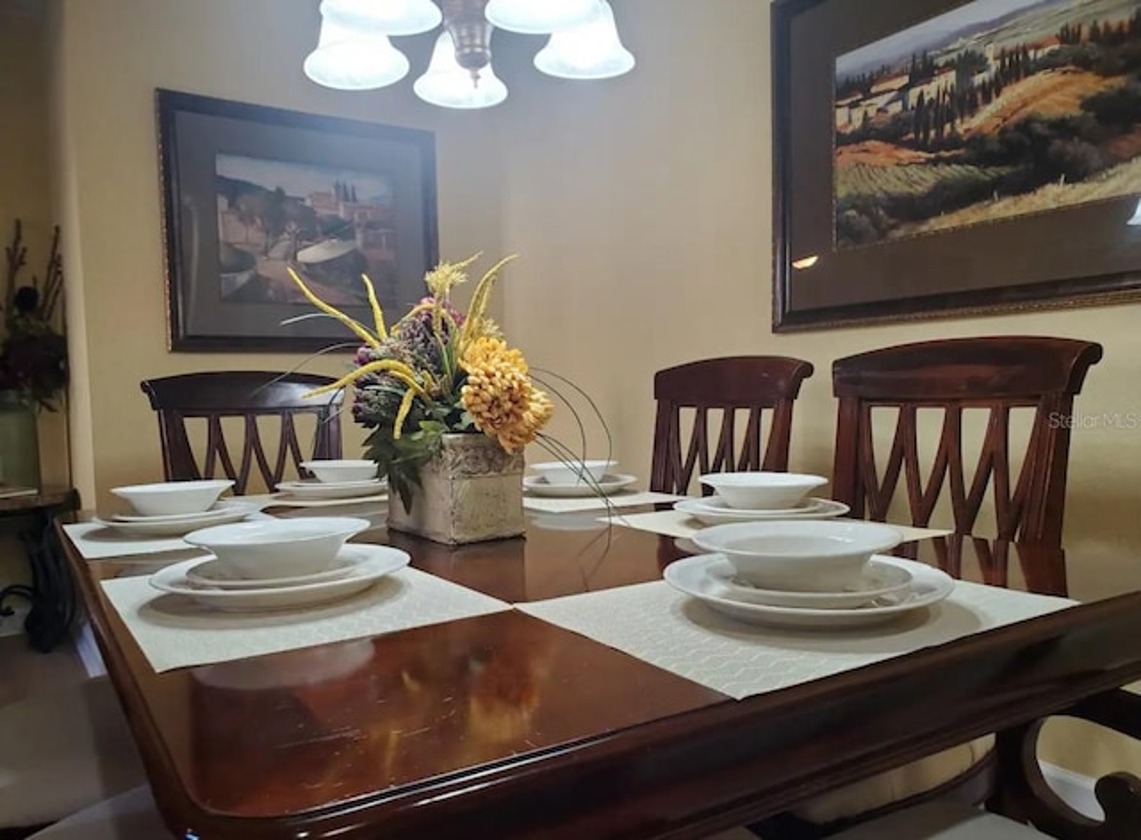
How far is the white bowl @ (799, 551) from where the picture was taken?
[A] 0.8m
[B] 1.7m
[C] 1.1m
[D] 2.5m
C

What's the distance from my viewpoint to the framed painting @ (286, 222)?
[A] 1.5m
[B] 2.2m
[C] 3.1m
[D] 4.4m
C

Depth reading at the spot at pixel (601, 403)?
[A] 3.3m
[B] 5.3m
A

